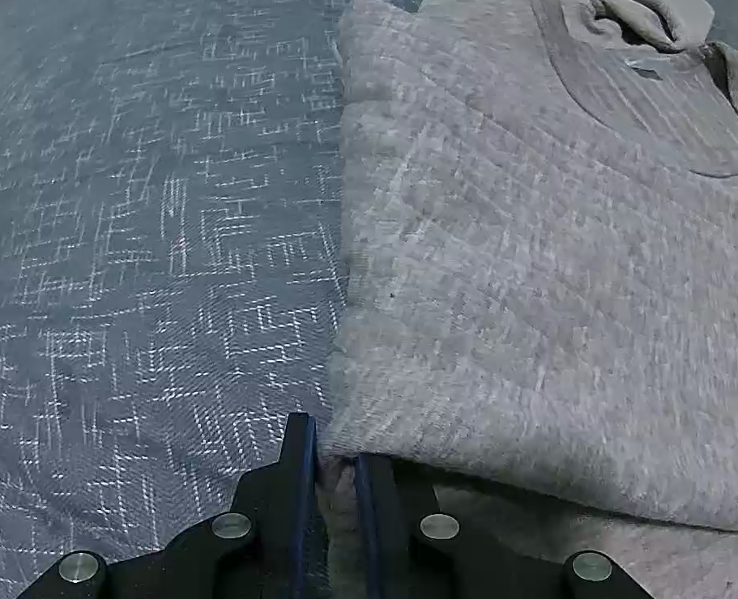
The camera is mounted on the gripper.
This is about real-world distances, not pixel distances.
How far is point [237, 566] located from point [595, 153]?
Roughly 21.0 cm

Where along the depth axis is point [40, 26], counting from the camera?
Roughly 30.6 cm

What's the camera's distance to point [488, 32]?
Roughly 22.8 cm

